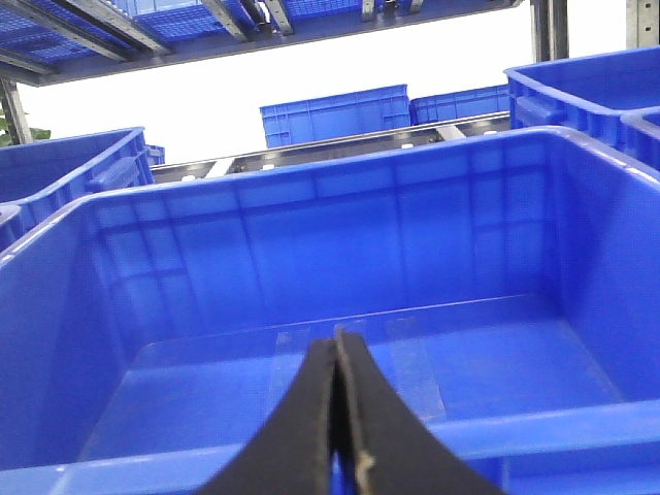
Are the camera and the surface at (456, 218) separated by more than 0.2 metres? Yes.
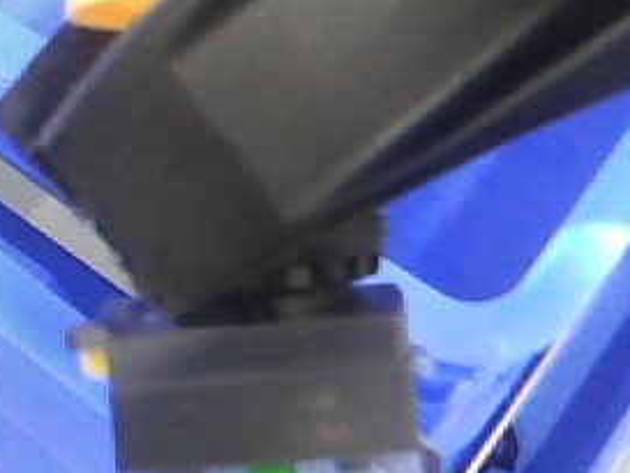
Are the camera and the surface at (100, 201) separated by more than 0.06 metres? Yes.
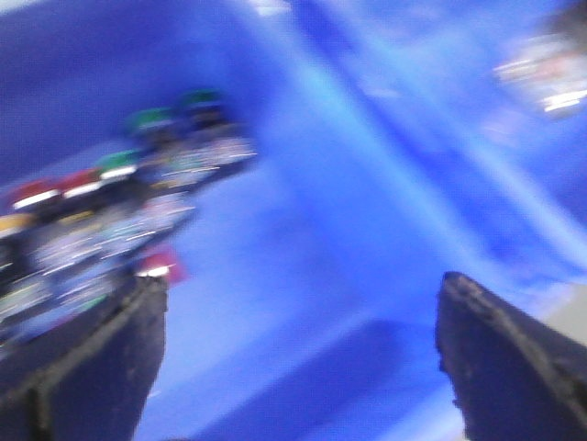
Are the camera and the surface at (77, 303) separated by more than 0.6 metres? No.
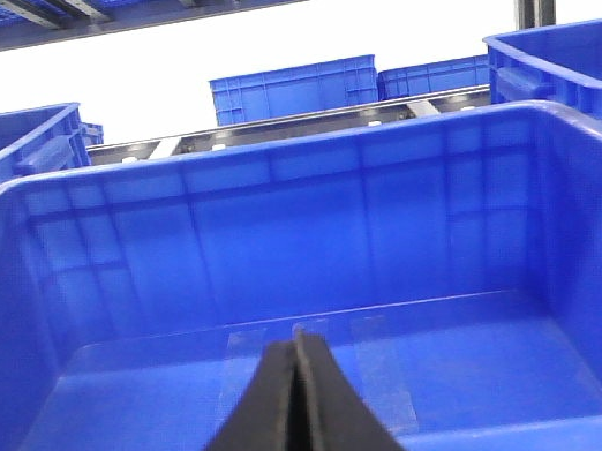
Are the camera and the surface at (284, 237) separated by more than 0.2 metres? Yes.
